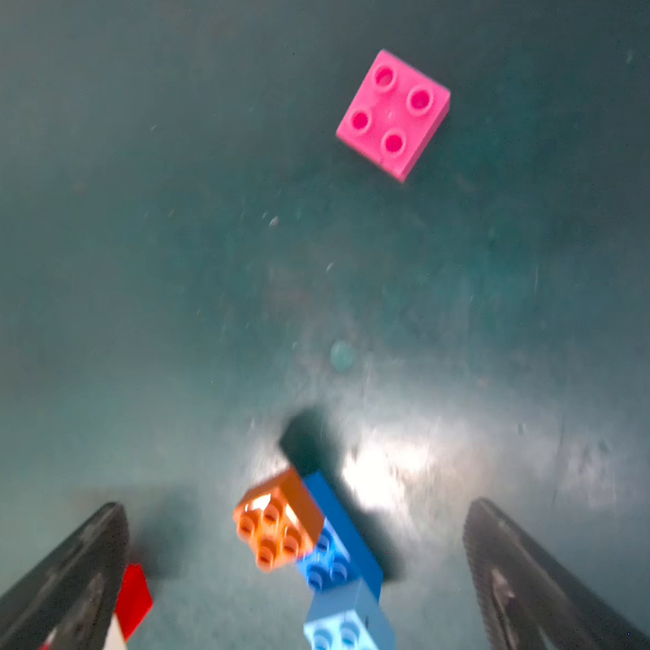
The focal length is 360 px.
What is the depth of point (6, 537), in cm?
33.7
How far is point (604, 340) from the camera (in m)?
0.149
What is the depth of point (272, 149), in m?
0.184
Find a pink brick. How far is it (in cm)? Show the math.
Location: (392, 113)
Edges: (356, 93), (430, 139)
Span in the image = sqrt((430 - 356)**2 + (139 - 93)**2) = 87 px
Physical span ~ 3.5 cm
Depth = focal length * physical span / span in the image = 360 * 3.5 / 87 = 14.5 cm
